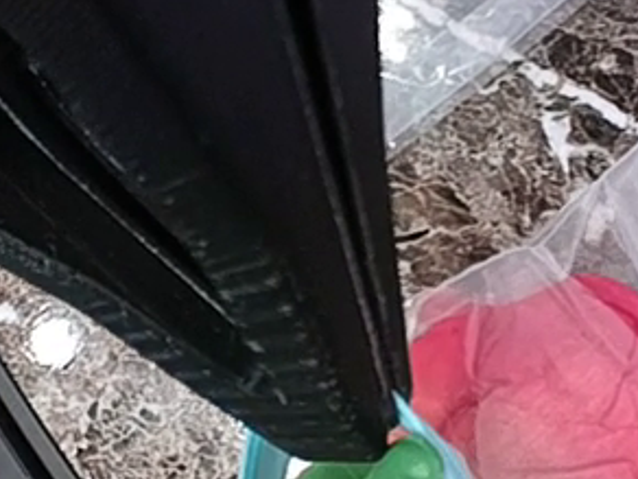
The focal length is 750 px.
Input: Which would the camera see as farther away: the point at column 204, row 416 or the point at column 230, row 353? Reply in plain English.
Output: I'd go with the point at column 204, row 416.
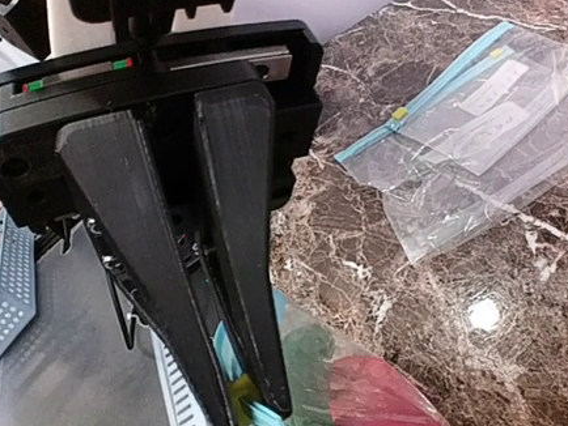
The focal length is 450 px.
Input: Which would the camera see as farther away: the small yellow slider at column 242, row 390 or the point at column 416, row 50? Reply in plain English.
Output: I'd go with the point at column 416, row 50.
